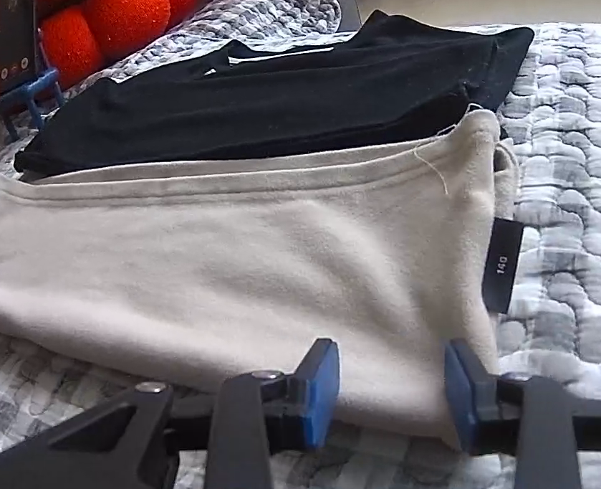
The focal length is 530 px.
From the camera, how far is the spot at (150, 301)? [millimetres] Estimated at 241mm.
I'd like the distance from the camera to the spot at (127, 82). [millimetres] 480mm, roughly.
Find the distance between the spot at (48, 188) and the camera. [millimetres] 356mm or so.
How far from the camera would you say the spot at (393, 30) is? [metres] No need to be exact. It's roughly 0.37m from the lens.
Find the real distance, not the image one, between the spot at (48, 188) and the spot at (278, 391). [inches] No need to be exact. Close to 13in.
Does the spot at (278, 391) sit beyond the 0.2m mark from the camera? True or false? false
